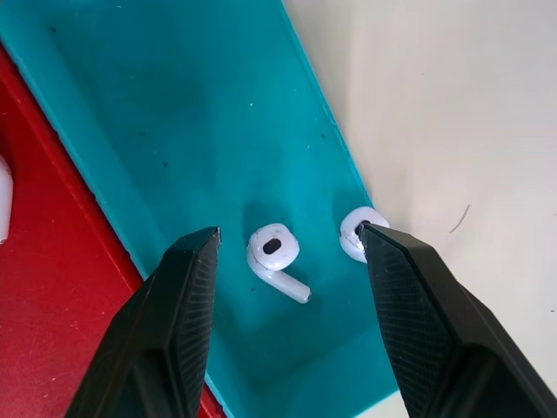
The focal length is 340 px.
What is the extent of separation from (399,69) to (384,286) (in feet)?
0.338

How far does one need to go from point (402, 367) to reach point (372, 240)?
0.034 m

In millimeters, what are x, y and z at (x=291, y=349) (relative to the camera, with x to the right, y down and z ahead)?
(8, 64, 155)

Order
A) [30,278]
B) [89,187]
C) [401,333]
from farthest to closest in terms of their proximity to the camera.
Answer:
[30,278] > [89,187] > [401,333]

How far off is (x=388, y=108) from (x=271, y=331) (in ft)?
0.366

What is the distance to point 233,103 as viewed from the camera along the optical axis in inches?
5.62

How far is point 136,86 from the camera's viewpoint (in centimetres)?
13.1

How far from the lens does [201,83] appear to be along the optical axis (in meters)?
0.136

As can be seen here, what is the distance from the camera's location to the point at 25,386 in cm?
13.7

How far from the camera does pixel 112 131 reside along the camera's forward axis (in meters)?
0.130

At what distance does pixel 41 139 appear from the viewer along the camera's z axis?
98mm

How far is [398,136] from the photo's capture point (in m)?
0.150

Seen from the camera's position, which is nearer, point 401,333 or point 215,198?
point 401,333

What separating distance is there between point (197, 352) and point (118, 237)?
0.048m

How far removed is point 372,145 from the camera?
150mm

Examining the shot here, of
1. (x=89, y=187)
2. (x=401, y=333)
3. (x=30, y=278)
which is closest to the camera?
(x=401, y=333)

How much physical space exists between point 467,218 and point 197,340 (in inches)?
5.59

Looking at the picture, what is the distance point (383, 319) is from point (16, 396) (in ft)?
0.489

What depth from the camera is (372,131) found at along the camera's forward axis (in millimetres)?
149

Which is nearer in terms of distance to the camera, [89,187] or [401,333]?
[401,333]

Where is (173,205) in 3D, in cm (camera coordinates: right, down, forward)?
(-4.2, -0.1, 14.2)

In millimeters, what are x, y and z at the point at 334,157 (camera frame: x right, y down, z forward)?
(27, -23, 151)

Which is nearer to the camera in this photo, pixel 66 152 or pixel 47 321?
pixel 66 152
